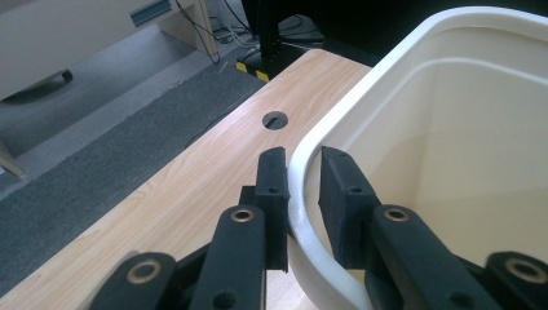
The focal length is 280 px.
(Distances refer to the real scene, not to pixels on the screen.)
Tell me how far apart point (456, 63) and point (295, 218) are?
163mm

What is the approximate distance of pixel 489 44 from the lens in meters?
0.163

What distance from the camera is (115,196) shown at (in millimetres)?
1144

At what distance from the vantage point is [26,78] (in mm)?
1101

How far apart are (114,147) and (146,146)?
0.156 metres

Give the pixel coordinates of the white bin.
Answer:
(453, 97)

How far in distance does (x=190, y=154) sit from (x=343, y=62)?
0.391 m

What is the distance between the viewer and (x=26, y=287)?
371 mm

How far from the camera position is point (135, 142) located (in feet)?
4.316

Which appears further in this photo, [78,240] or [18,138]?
[18,138]

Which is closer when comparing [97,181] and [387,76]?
[387,76]

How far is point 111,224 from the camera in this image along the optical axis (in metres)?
0.421

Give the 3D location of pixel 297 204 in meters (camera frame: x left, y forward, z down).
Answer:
(-0.007, 0.087, 0.015)

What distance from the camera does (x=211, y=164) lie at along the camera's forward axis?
18.84 inches

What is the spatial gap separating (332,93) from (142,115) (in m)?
1.167

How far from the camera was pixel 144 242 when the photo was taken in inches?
15.74

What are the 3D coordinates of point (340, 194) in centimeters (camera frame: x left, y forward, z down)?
(-1.8, 7.8, 1.1)

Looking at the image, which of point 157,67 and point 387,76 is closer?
point 387,76
